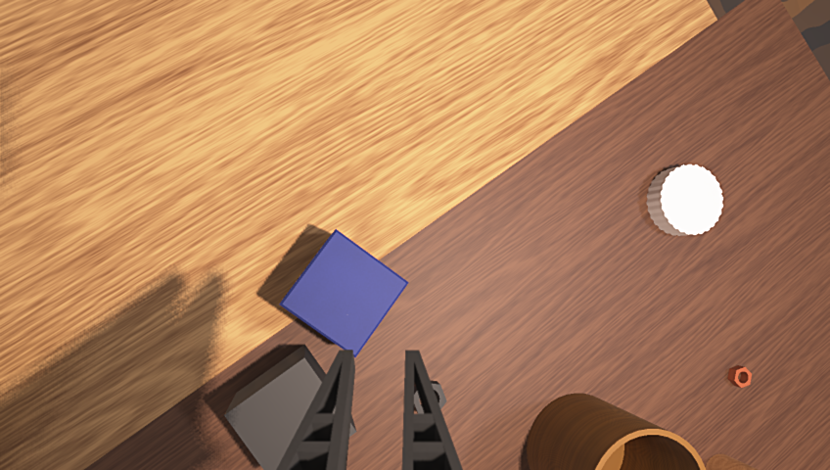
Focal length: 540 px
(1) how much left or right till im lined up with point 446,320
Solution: 2.8 cm right
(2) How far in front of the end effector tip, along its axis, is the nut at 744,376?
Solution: 14.1 cm
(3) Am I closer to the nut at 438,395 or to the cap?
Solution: the nut
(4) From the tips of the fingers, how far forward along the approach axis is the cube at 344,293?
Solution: 11.2 cm
